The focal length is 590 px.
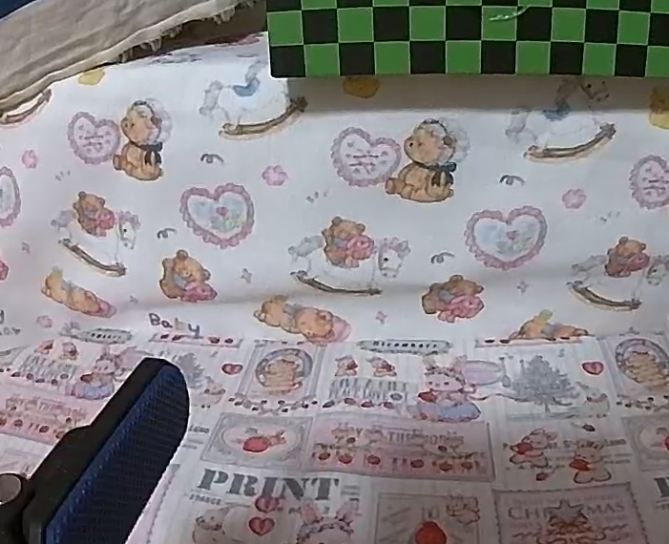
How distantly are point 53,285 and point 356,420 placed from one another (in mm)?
187

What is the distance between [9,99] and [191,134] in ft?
0.338

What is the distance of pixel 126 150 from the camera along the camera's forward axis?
0.845 feet

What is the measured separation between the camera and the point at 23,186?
0.887 feet

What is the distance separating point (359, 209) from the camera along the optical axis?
0.829 ft

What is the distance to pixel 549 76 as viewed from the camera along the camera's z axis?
0.705 ft

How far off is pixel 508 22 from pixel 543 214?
89 millimetres

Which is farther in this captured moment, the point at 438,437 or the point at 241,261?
the point at 241,261

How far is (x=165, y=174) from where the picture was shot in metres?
0.258

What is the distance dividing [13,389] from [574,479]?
0.874 feet

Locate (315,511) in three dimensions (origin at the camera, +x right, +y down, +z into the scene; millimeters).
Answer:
(-9, 86, 199)

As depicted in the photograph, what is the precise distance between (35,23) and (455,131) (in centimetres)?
19.8

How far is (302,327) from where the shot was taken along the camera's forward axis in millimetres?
301

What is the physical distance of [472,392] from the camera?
25.3 cm

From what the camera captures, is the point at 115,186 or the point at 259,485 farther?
the point at 115,186

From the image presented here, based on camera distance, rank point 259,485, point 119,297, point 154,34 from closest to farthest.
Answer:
point 259,485 < point 154,34 < point 119,297

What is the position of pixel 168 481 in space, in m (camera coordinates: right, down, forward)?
(-0.066, 0.082, 0.214)

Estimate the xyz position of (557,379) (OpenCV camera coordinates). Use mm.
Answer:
(100, 51, 251)

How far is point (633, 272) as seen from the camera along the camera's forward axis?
0.834 feet

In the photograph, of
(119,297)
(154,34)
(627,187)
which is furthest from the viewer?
(119,297)

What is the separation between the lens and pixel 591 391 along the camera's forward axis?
24.1 cm

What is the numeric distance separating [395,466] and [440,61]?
15.3cm

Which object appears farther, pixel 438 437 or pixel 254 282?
pixel 254 282
